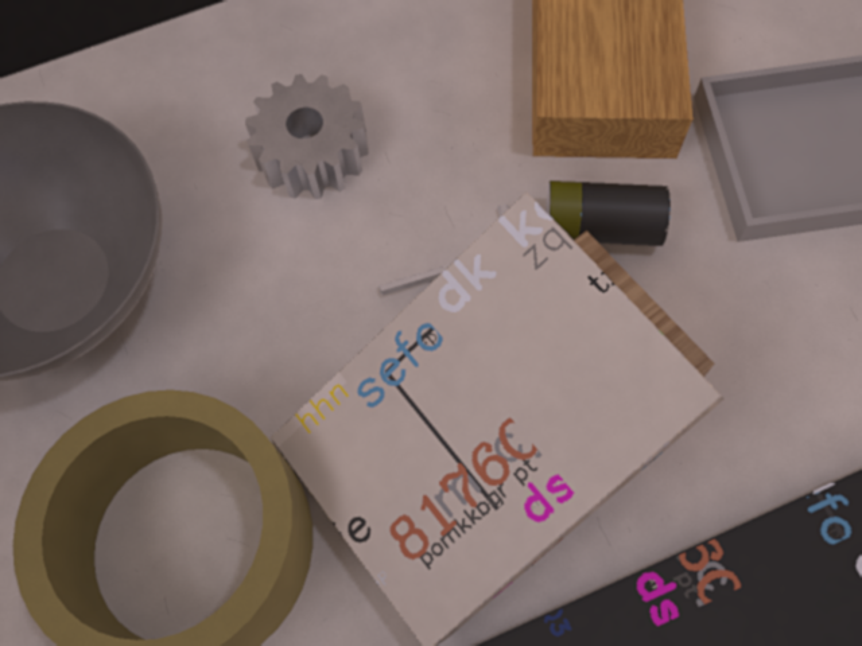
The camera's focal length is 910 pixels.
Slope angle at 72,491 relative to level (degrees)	90
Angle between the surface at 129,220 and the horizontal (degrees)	43
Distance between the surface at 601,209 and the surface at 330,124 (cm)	12.5
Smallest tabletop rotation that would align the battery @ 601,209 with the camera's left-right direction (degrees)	4
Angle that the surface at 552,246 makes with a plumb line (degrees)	67
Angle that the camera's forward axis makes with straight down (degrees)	22
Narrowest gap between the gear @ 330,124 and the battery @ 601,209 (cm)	8.5
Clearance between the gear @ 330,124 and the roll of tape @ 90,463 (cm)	11.0
